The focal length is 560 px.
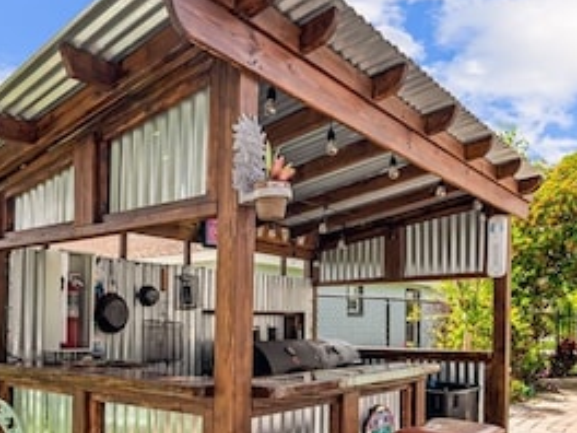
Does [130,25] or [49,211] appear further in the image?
[49,211]

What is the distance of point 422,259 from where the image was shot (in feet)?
18.6

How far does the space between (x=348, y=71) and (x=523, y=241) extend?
11.5m

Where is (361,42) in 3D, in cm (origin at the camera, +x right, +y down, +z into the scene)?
(31, -76, 279)

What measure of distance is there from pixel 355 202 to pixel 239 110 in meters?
2.87

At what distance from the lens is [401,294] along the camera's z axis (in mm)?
12974

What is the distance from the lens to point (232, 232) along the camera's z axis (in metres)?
2.30

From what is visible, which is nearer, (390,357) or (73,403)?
(73,403)

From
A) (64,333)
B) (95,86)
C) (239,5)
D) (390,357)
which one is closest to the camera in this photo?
(239,5)

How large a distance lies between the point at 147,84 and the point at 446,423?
2.26 m

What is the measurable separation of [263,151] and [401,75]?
3.05 feet

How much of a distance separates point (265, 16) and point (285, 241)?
3603mm

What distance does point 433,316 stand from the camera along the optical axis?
12137 millimetres

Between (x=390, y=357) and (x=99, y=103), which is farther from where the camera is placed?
(x=390, y=357)

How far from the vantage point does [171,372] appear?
10.2 ft

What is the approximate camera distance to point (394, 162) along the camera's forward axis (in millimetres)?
3866

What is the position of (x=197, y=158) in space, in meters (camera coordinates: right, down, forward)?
(-0.42, -0.24, 2.54)

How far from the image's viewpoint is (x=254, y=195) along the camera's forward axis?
7.54 feet

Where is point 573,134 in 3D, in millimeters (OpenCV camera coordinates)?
(7445, -1980, 16529)

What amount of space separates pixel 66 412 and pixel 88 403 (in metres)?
0.28

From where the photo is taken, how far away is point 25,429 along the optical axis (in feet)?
10.2

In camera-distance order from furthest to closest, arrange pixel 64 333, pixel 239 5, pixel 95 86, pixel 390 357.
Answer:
pixel 390 357 → pixel 64 333 → pixel 95 86 → pixel 239 5

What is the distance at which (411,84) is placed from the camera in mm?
3179
